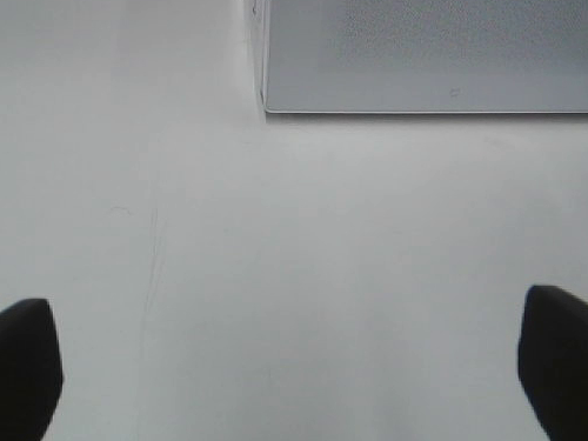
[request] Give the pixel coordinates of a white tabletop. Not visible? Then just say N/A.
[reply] column 275, row 228
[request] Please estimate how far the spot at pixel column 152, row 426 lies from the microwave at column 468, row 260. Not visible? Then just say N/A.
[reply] N/A
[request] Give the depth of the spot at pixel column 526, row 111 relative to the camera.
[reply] 554 mm
